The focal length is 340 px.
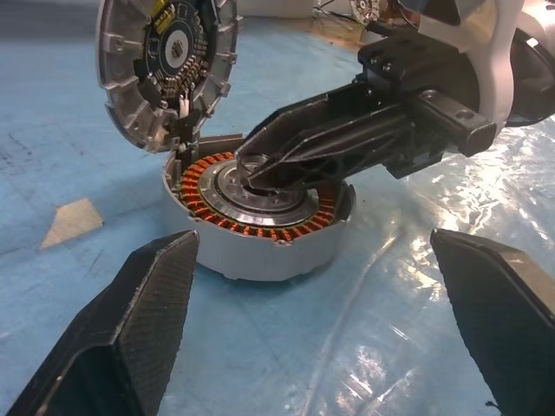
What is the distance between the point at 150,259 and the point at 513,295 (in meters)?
0.074

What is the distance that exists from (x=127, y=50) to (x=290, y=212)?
0.090 meters

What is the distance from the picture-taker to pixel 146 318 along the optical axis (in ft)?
0.220

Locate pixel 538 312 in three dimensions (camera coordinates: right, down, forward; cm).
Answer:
(4.7, 1.9, 6.1)

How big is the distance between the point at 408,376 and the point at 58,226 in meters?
0.180

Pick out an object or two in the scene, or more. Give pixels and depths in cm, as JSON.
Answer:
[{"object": "motor housing", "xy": [260, 247], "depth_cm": 14.2}]

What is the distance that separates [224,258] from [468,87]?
128mm

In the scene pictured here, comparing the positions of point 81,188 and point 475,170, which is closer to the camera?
point 81,188

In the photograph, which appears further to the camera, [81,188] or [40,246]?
[81,188]

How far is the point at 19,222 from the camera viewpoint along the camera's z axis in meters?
0.171

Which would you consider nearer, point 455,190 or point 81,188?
point 81,188

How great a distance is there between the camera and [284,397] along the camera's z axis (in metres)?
0.125

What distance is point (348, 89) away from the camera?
0.171 metres

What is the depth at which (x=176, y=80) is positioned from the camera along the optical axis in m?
0.154

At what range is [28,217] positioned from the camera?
0.174 meters

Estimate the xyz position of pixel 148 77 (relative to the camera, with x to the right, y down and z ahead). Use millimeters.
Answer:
(-52, -53, 137)

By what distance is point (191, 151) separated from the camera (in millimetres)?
177

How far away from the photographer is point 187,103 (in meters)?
0.164
